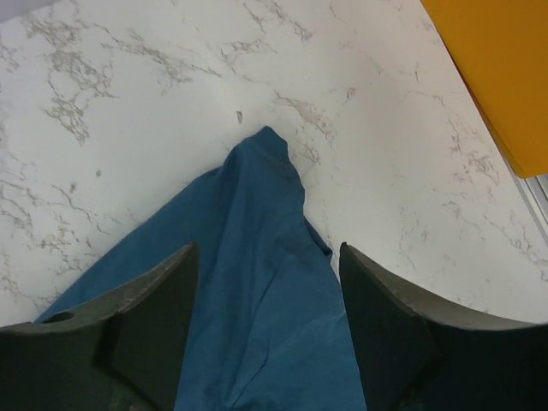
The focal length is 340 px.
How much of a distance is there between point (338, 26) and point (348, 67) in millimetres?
44

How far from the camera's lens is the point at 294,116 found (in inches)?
12.80

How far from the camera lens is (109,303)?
0.279 feet

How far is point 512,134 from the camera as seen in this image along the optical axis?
327 millimetres

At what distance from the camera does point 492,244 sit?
1.074ft

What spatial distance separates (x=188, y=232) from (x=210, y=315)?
0.247 ft

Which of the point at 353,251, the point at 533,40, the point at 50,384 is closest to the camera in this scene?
the point at 50,384

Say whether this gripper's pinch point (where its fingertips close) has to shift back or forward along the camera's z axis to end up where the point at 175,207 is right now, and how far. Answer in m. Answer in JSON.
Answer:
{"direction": "forward", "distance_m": 0.141}

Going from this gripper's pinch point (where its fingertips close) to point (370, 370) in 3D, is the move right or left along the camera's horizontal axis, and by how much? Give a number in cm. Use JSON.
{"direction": "right", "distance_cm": 3.3}

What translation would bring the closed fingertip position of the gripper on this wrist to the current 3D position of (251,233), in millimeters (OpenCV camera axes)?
(-16, 3, 139)

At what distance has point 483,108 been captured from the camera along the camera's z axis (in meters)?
0.34

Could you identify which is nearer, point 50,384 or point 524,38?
point 50,384

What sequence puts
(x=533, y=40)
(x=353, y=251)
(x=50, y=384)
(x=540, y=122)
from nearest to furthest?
(x=50, y=384)
(x=353, y=251)
(x=533, y=40)
(x=540, y=122)

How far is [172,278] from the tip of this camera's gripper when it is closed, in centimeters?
4.9

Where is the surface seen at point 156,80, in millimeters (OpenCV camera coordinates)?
(-112, -121, 320)

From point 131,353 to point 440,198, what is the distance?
32.1 cm

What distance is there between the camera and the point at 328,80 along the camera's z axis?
330 mm

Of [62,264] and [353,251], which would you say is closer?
[353,251]

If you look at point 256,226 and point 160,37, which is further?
point 160,37

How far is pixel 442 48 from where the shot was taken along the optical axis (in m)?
0.34

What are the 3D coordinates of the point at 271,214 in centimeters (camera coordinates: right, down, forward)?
(-0.1, 0.7, 29.1)

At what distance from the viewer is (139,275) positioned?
280 mm

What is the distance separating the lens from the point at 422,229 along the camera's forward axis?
1.063 ft

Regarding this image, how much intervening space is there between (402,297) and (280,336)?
223mm

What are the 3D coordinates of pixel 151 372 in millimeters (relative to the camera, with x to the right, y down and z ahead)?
(-34, 47, 93)

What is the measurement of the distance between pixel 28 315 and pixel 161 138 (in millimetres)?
199

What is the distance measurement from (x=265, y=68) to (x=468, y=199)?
23.9 centimetres
